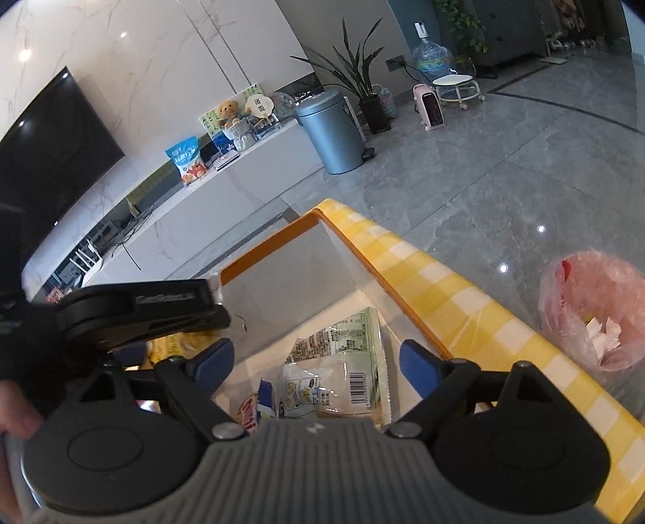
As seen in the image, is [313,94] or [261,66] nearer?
[261,66]

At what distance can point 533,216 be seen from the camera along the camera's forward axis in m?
0.78

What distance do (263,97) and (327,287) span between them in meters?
1.55

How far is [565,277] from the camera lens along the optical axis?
38.0cm

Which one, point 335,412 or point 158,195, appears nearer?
point 335,412

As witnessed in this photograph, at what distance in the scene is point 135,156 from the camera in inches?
54.46

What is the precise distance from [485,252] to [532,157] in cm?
60.3

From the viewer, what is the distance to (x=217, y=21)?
3.827 feet

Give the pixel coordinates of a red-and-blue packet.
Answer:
[256, 411]

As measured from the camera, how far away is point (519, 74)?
5.222 ft

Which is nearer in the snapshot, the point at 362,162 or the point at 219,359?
the point at 219,359

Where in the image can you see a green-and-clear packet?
(343, 371)

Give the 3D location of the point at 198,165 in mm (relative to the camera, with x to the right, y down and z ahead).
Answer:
(-670, -589, 1512)

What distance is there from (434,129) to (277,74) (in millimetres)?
946

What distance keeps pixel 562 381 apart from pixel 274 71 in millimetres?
1844

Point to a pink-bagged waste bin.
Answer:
(593,319)

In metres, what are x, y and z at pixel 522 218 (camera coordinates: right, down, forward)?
(0.647, -0.170, 0.796)

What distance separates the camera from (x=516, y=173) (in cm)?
93.8

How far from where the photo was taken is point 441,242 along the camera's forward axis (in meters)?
0.89

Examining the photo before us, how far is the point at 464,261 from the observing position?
0.80 m
